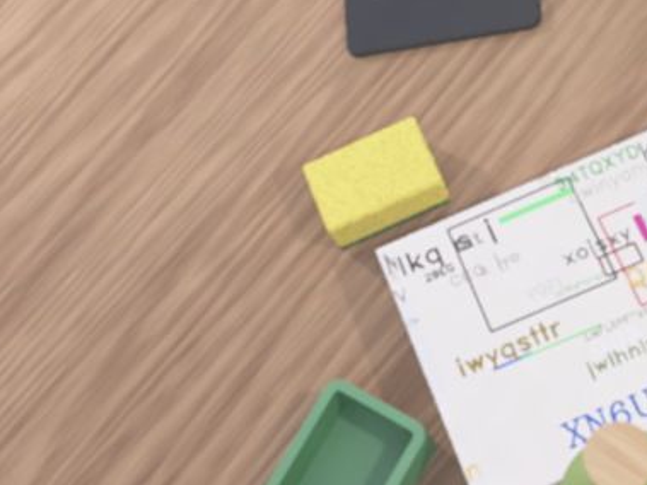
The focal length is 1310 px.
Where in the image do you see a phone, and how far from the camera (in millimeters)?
[442, 2], 994 millimeters

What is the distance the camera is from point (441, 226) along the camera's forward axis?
34.62 inches

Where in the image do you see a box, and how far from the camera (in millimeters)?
(634, 301), 826 millimeters

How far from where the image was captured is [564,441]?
80.7 cm

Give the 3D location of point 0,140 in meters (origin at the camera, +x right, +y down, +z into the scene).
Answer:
(-0.261, -0.082, 1.067)

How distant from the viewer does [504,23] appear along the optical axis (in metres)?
0.973

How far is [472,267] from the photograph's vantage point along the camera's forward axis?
0.863m

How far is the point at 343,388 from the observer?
0.875m

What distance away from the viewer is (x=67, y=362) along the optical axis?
3.210ft

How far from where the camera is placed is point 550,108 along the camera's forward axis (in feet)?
3.109

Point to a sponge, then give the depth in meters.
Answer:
(376,183), 0.919 meters

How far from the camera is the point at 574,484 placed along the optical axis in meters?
0.643

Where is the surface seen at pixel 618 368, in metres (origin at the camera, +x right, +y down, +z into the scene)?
(0.183, 0.078, 0.814)
